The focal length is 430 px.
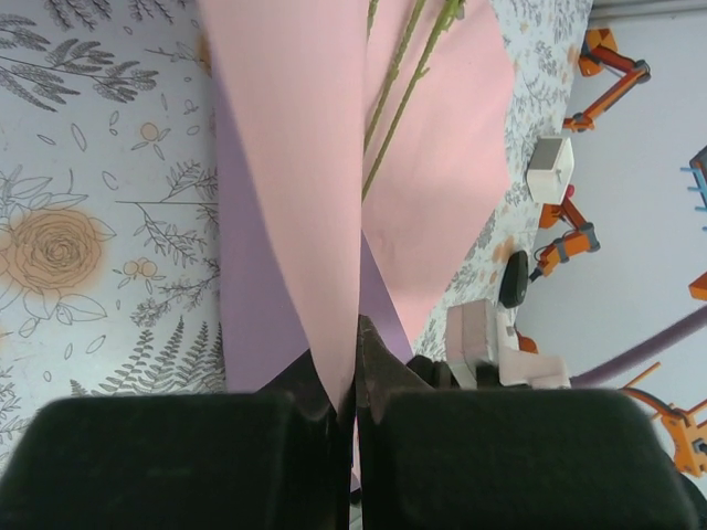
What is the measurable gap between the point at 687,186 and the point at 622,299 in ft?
0.683

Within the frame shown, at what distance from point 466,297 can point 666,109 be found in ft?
1.569

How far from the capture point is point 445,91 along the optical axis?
17.18 inches

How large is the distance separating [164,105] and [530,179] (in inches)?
22.62

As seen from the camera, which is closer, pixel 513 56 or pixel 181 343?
pixel 181 343

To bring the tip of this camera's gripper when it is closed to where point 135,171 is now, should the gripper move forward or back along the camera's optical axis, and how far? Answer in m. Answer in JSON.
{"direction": "forward", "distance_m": 0.084}

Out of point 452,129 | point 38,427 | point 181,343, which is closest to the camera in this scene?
point 38,427

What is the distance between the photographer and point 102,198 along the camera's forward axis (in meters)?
0.224

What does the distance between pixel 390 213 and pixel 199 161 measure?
0.204 metres

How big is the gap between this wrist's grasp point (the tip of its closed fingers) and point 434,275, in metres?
0.383

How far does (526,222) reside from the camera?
0.716 m

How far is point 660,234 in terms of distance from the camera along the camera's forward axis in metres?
0.711

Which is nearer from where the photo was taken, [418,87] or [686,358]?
[418,87]

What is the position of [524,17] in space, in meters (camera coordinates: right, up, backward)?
(0.216, 0.307, -0.529)

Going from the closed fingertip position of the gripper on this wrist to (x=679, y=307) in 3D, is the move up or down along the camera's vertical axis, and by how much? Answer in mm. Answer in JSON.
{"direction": "down", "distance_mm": 49}

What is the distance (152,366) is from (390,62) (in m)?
0.296

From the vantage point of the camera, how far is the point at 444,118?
448mm

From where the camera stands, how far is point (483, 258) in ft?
2.018

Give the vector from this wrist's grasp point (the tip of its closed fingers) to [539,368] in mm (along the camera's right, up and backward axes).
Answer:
(85, -28, -46)

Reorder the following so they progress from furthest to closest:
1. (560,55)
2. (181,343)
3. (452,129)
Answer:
(560,55)
(452,129)
(181,343)

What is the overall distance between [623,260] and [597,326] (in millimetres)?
126

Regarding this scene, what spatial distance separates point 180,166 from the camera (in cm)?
25.1

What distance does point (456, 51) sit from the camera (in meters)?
0.432

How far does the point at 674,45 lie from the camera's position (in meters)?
0.696

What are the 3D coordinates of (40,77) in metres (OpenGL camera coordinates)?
(-0.139, 0.084, -0.192)

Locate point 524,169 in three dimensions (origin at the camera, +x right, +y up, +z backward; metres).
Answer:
(0.265, 0.146, -0.652)

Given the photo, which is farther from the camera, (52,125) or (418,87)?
(418,87)
